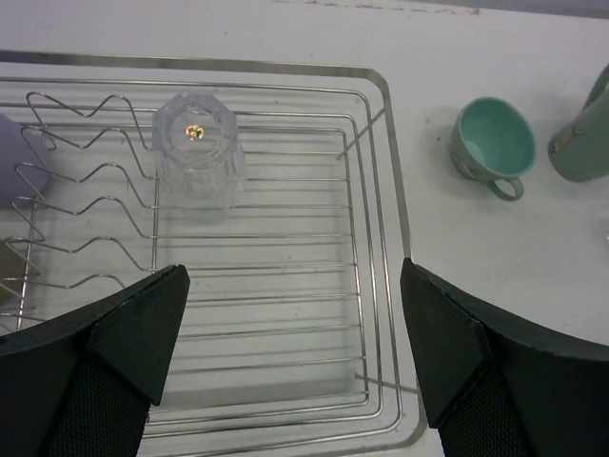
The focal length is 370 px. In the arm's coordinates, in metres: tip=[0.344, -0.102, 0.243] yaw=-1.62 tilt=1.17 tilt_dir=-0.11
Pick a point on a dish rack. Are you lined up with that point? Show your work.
Dish rack: at (292, 361)
Spot straight below the gripper: (266, 330)
Gap right in the picture: about 0.027 m
Gap up in the picture: about -0.030 m
Picture right, in the arm's axes = (cos(yaw), sin(yaw)) = (cos(-1.62), sin(-1.62)) = (-0.049, -0.999)
Picture up, in the arm's axes = (-sin(yaw), cos(yaw)) = (0.999, -0.049)
Move = gap right * picture right + gap up * picture up = 0.027 * (-0.049, -0.999) + (-0.030) * (0.999, -0.049) = (-0.031, -0.026) m
New position = tip + move = (0.344, -0.102) + (-0.031, -0.026) = (0.313, -0.128) m
Length of the move = sqrt((-0.031)^2 + (-0.026)^2) = 0.040 m
Lined up (within 0.02 m)? 0.040 >= 0.02, so no
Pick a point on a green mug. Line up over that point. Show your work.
Green mug: at (493, 149)
Spot straight below the gripper: (266, 330)
Gap right in the picture: about 0.256 m
Gap up in the picture: about 0.204 m
Picture right, in the arm's axes = (cos(yaw), sin(yaw)) = (cos(-1.62), sin(-1.62)) = (-0.049, -0.999)
Picture up, in the arm's axes = (-sin(yaw), cos(yaw)) = (0.999, -0.049)
Move = gap right * picture right + gap up * picture up = 0.256 * (-0.049, -0.999) + 0.204 * (0.999, -0.049) = (0.191, -0.266) m
New position = tip + move = (0.344, -0.102) + (0.191, -0.266) = (0.535, -0.368) m
Length of the move = sqrt(0.191^2 + (-0.266)^2) = 0.327 m
Already lined up (within 0.02 m)? 0.327 >= 0.02, so no
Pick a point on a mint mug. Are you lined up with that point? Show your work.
Mint mug: at (578, 149)
Spot straight below the gripper: (266, 330)
Gap right in the picture: about 0.350 m
Gap up in the picture: about 0.200 m
Picture right, in the arm's axes = (cos(yaw), sin(yaw)) = (cos(-1.62), sin(-1.62)) = (-0.049, -0.999)
Picture up, in the arm's axes = (-sin(yaw), cos(yaw)) = (0.999, -0.049)
Move = gap right * picture right + gap up * picture up = 0.350 * (-0.049, -0.999) + 0.200 * (0.999, -0.049) = (0.183, -0.359) m
New position = tip + move = (0.344, -0.102) + (0.183, -0.359) = (0.527, -0.461) m
Length of the move = sqrt(0.183^2 + (-0.359)^2) = 0.403 m
Lined up (within 0.02 m)? 0.403 >= 0.02, so no
